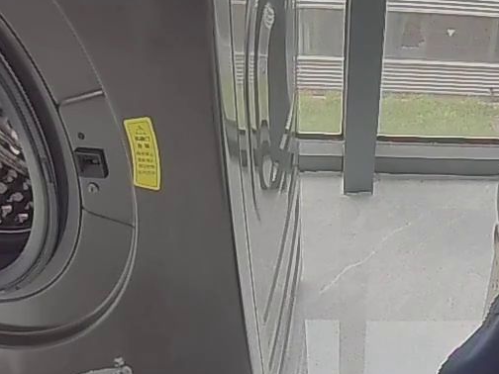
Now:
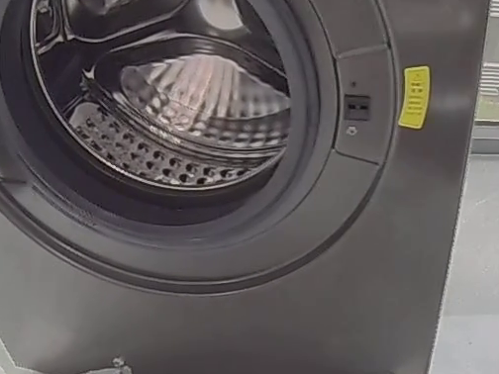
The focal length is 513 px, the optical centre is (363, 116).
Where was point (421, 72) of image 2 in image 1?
[142, 124]
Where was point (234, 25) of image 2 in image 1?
hidden
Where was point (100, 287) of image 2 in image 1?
out of view
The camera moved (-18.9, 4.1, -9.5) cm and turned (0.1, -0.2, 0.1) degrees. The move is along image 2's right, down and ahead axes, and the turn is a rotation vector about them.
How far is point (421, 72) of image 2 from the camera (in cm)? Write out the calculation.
In image 1: (142, 124)
Lens distortion: too large to triangulate
Depth ~ 41.7 cm
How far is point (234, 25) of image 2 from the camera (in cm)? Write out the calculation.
In image 1: hidden, so can't triangulate
Depth ~ 67.1 cm
